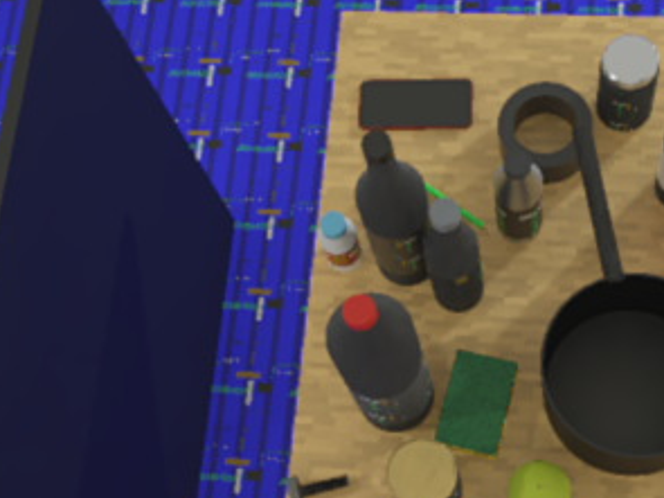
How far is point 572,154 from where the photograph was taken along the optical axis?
141.3 centimetres

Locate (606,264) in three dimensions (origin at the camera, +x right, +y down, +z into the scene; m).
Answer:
(0.294, 0.017, 1.287)

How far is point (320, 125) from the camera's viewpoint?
239.6 cm

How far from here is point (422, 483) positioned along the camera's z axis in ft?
4.068

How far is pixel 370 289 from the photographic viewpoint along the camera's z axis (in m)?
1.444

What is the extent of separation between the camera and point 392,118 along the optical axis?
151.2 centimetres

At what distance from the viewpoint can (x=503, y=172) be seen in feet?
4.308

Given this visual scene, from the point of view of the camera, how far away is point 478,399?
52.95 inches

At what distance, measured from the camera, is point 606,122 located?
1.457m

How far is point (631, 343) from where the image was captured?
1365 millimetres

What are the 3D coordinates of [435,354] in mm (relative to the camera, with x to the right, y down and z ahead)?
(121, 123, 1402)
